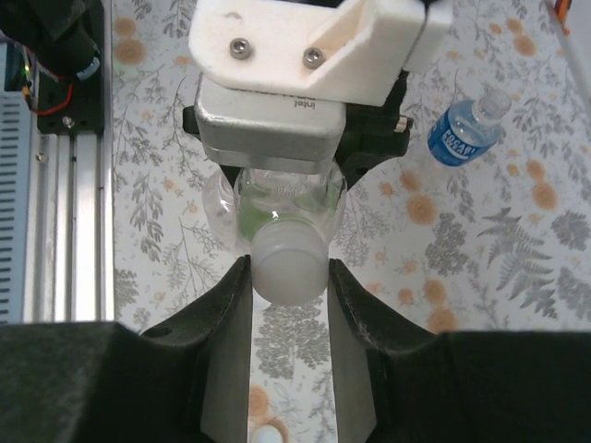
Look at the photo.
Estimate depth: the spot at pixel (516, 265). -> approx. 18.8 in
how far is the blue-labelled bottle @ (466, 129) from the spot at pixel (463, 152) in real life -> approx. 1.0 in
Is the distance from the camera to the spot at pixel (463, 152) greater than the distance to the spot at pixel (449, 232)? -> no
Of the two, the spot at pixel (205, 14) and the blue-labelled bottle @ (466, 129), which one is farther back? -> the blue-labelled bottle @ (466, 129)
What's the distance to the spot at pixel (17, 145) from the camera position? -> approx. 16.5 in
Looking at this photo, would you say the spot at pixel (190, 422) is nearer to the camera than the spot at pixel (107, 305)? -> yes
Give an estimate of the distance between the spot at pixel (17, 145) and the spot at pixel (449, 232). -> approx. 21.2 in
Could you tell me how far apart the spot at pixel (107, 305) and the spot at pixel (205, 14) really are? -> approx. 14.5 in
